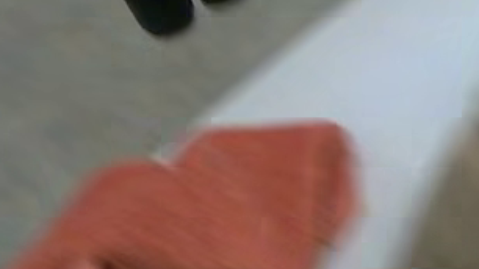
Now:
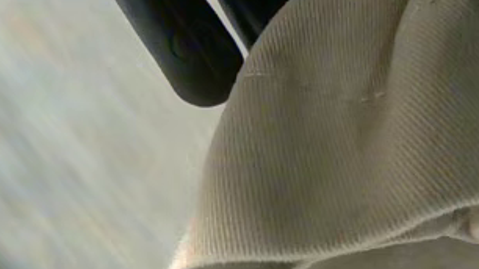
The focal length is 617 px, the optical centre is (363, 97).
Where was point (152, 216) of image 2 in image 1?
out of view
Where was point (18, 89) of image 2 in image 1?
out of view
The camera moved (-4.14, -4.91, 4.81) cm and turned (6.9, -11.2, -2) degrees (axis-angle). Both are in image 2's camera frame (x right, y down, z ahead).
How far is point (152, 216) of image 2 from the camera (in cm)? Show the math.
Same point in image 1: out of view, so can't triangulate
Depth: about 63.0 cm
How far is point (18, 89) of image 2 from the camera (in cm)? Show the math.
Same point in image 1: out of view, so can't triangulate
Depth: about 58.2 cm
